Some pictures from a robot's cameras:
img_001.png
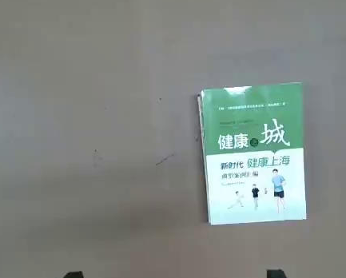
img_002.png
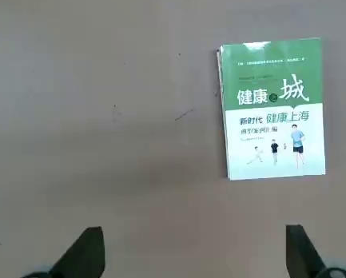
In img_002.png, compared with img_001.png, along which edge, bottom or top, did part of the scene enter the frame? bottom
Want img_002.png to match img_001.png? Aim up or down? up
